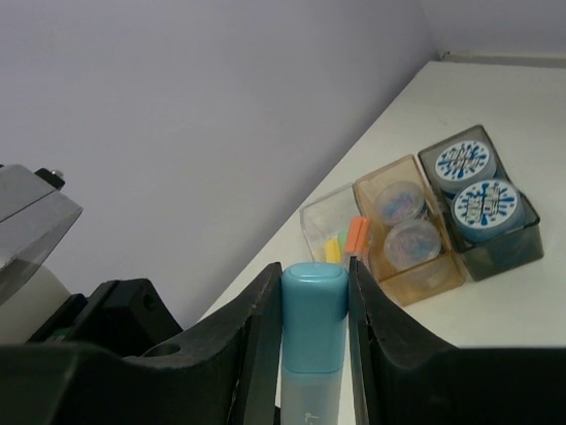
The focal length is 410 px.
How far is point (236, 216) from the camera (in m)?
0.621
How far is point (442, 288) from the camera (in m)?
0.430
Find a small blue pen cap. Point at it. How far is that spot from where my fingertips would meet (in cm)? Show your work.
Where the fingertips would meet: at (316, 273), depth ≈ 14.9 cm
Small blue pen cap: at (313, 287), depth ≈ 13.4 cm
Ahead = object depth - fingertip depth = 13.4 - 14.9 = -1.5 cm
Right of the fingertips ≈ 0.0 cm
Down from the fingertips ≈ 0.3 cm
Total distance = √(ahead² + right² + down²) = √((-1.5)² + 0.0² + 0.3²) = 1.5 cm
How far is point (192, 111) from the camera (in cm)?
52.9
